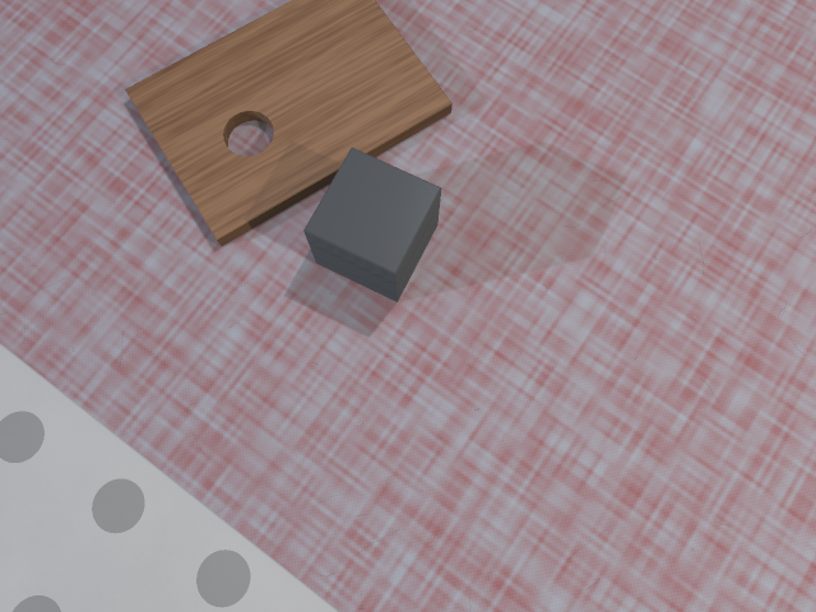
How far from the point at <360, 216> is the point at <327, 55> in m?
0.105
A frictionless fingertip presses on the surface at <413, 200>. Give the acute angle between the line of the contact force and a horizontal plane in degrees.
90
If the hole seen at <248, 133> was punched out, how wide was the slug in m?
0.024
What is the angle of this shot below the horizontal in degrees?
75
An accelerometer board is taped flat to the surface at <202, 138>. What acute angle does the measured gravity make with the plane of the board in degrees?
90
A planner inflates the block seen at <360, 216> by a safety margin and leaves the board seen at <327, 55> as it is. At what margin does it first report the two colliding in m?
0.010
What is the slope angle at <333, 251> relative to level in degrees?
89
